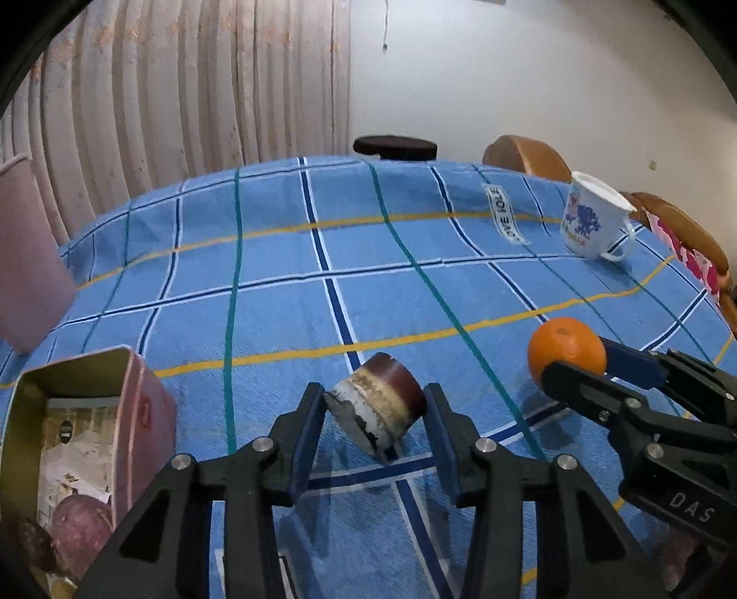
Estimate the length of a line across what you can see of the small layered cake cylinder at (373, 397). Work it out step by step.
Actual span ≈ 3.2 cm
Endpoints: (352, 373), (405, 434)
Span in the image = √((405 − 352)² + (434 − 373)²) = 81 px
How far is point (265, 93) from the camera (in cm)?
107.8
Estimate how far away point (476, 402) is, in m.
0.150
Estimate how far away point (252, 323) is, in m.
0.186
